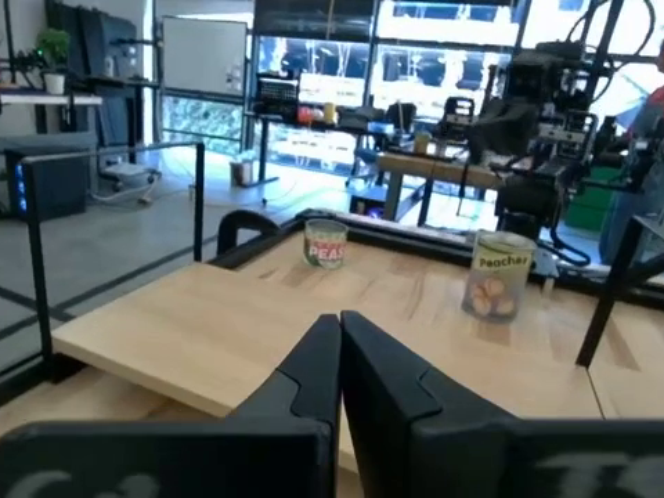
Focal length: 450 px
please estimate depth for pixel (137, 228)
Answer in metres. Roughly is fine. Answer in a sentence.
From where the picture was taken, pixel (137, 228) is about 3.1 m away.
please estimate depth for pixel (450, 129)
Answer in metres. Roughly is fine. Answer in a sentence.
From where the picture was taken, pixel (450, 129) is about 0.6 m away.
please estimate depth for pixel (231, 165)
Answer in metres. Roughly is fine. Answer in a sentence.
From where the picture was taken, pixel (231, 165) is about 4.2 m away.
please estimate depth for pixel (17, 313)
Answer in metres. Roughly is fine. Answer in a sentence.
From where the picture was taken, pixel (17, 313) is about 1.9 m away.
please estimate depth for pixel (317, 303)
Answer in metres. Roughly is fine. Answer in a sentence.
From where the picture was taken, pixel (317, 303) is about 0.4 m away.
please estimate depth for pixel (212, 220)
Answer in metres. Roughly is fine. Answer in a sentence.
From where the picture was taken, pixel (212, 220) is about 3.3 m away.
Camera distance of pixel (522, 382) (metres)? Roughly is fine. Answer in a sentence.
The z-distance from the camera to pixel (522, 382) is 0.4 m.
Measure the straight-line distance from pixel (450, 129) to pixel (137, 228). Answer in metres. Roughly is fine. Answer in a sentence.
Taking depth into account, pixel (450, 129) and pixel (137, 228) are 2.9 m apart.
